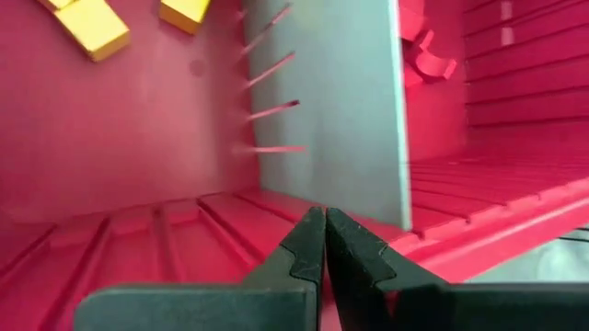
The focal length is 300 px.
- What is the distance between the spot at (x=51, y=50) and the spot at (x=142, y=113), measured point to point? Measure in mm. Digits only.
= 59
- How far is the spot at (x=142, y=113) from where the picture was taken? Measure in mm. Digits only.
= 195
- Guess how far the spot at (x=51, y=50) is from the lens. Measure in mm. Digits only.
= 174
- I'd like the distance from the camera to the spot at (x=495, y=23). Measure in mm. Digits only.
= 312
